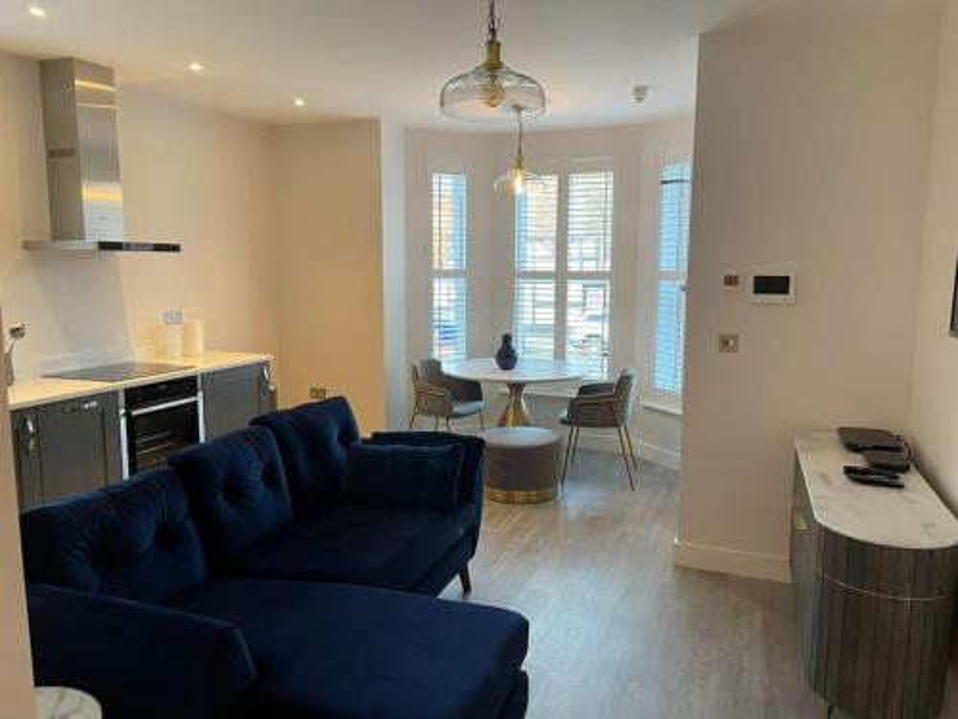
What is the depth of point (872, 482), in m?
2.794
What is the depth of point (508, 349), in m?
5.422
